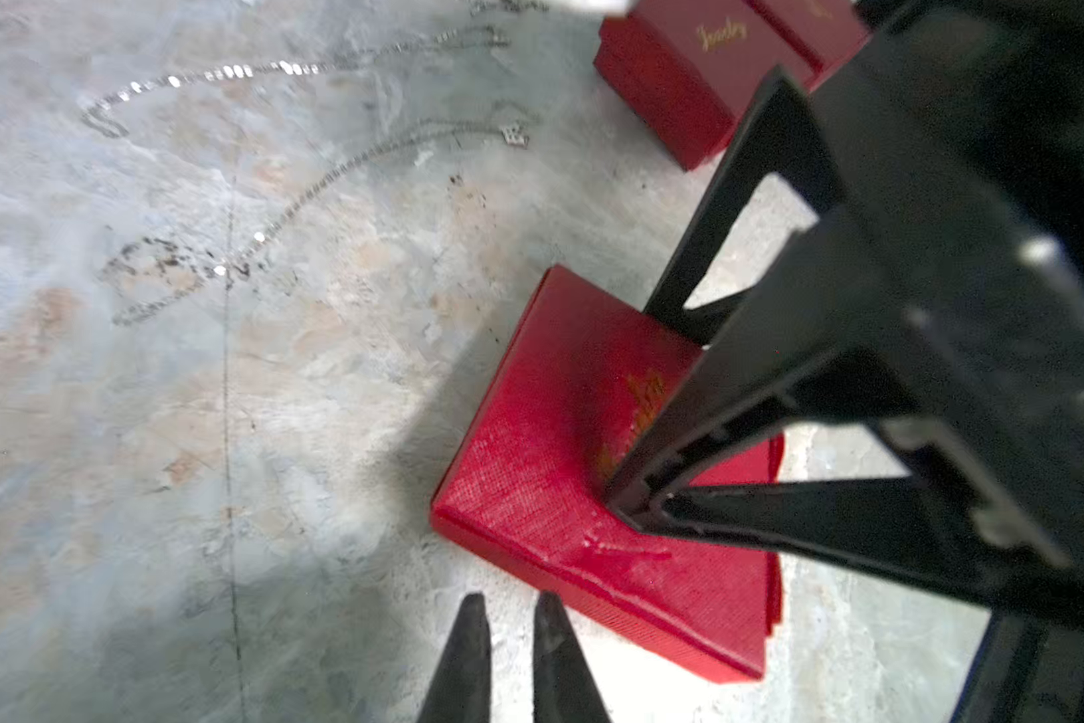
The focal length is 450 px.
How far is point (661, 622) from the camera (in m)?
0.113
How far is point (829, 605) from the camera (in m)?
0.168
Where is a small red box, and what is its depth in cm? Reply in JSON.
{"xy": [687, 56], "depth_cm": 21.0}
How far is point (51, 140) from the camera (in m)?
0.154
